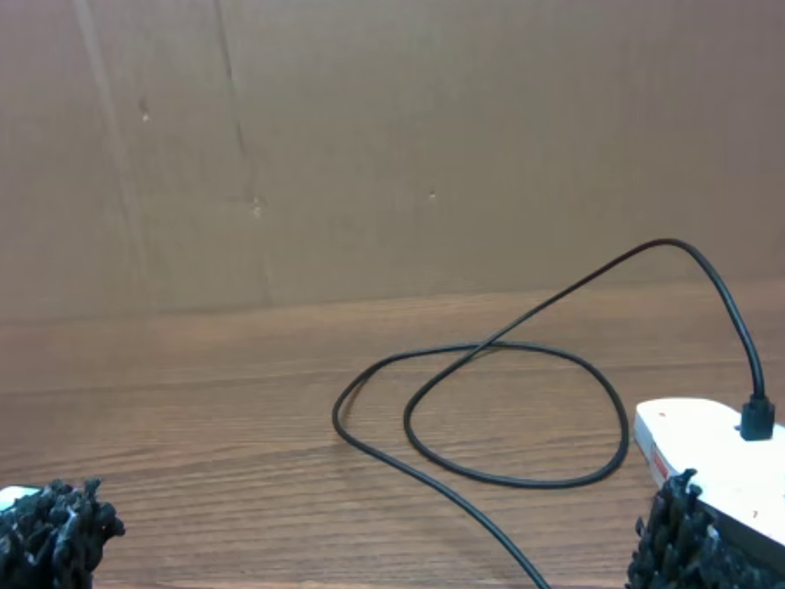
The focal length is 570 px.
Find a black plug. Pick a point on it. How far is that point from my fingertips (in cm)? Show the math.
Where the fingertips would meet: pixel (373, 515), depth ≈ 9.5 cm
Black plug: pixel (756, 426), depth ≈ 28.8 cm
Ahead = object depth - fingertip depth = 28.8 - 9.5 = 19.3 cm
Right of the fingertips ≈ 19.6 cm
Down from the fingertips ≈ 2.6 cm
Straight-line distance = √(ahead² + right² + down²) = √(19.3² + 19.6² + 2.6²) = 27.6 cm
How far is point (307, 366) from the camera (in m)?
0.510
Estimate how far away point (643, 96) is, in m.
0.522
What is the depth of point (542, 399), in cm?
42.6
